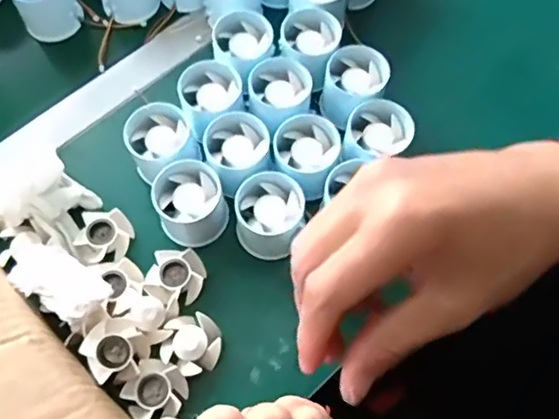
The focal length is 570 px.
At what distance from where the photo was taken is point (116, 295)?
0.431 m

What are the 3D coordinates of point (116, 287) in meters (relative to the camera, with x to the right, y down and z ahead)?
(-0.125, 0.060, 0.435)

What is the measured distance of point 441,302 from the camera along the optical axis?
0.237m

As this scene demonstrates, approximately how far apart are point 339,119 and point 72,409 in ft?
1.016

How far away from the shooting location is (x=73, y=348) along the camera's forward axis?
40.6cm

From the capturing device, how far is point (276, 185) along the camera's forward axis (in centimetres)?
43.5

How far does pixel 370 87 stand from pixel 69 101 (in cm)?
27.9

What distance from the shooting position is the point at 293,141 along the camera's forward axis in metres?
0.455

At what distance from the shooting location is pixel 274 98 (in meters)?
0.471

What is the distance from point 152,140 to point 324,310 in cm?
27.2

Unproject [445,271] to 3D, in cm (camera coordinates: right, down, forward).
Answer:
(6.7, 2.5, 23.0)

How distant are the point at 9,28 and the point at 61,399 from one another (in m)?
0.435

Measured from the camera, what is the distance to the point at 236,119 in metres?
0.458

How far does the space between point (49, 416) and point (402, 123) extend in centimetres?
32.5

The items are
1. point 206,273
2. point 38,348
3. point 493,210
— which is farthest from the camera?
point 206,273

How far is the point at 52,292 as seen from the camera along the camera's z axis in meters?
0.400

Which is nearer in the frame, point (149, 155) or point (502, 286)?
point (502, 286)

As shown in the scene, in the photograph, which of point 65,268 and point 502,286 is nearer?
point 502,286

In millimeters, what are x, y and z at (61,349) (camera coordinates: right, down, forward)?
(-148, 95, 383)

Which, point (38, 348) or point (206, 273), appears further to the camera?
point (206, 273)

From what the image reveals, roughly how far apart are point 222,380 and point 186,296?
0.069 metres

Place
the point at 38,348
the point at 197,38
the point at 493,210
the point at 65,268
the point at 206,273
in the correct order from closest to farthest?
the point at 493,210 → the point at 38,348 → the point at 65,268 → the point at 206,273 → the point at 197,38

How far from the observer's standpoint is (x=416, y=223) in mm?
217
